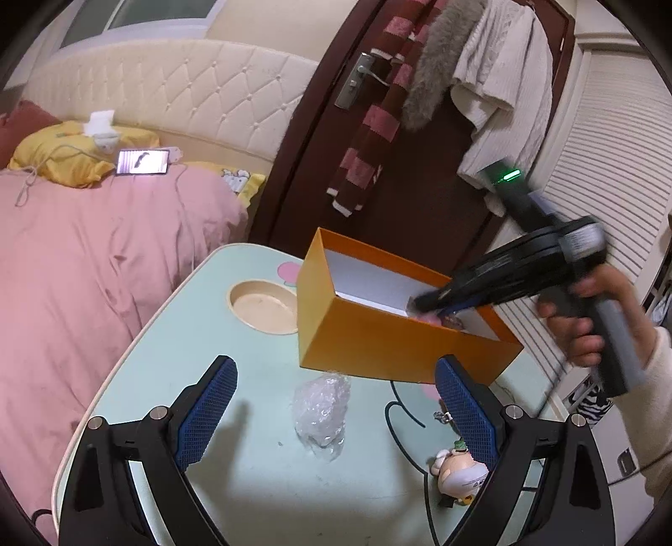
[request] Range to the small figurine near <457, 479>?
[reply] approximately 11.5 cm
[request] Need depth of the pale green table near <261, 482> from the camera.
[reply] approximately 9.8 cm
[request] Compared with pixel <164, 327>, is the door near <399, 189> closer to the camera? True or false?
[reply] false
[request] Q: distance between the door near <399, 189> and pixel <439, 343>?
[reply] approximately 64.8 cm
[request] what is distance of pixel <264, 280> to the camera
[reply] approximately 25.3 cm
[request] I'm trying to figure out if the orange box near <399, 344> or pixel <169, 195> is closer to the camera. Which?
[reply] the orange box near <399, 344>
